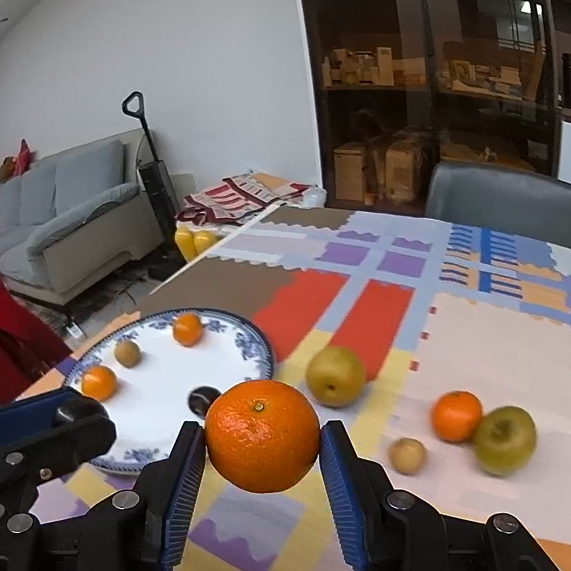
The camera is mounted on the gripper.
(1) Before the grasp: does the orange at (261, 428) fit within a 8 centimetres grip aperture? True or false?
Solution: True
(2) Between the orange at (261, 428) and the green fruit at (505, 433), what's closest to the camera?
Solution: orange
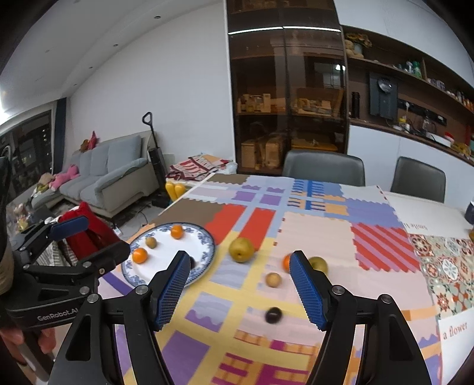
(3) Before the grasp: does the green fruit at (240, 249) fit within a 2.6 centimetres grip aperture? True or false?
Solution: False
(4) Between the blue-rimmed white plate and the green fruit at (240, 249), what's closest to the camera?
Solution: green fruit
